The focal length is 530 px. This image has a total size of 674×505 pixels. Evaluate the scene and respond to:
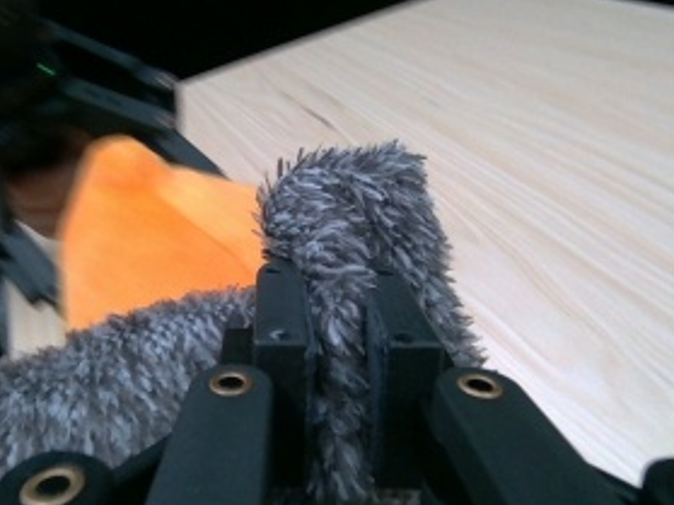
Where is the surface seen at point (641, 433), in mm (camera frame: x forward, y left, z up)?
(209, -112, -68)

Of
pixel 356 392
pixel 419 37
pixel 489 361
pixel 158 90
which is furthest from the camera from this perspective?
pixel 419 37

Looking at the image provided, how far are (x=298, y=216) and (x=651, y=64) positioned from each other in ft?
1.41

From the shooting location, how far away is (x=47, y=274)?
0.16m

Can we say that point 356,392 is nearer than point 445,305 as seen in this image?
Yes

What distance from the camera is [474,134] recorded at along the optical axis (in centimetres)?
38.9

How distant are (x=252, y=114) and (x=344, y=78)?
0.314 feet

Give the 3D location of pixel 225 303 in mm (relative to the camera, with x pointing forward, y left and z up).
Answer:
(99, 21, -10)

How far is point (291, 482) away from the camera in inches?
2.99

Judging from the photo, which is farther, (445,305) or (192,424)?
(445,305)

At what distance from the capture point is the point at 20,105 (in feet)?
0.64

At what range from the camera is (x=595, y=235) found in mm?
294

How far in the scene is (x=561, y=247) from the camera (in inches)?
11.40

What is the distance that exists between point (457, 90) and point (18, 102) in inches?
13.45

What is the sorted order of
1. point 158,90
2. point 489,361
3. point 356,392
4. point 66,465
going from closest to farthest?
point 66,465 < point 356,392 < point 158,90 < point 489,361

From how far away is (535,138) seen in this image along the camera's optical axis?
0.37 metres

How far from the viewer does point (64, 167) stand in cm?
23.0

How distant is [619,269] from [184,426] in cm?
26.4

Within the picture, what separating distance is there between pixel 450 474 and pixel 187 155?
6.25 inches

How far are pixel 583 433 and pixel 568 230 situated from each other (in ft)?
0.41

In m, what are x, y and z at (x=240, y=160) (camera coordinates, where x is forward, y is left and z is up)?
(0.402, 0.075, 0.071)

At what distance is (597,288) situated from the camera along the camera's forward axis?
26.5 centimetres

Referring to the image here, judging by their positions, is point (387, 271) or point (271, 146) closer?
point (387, 271)
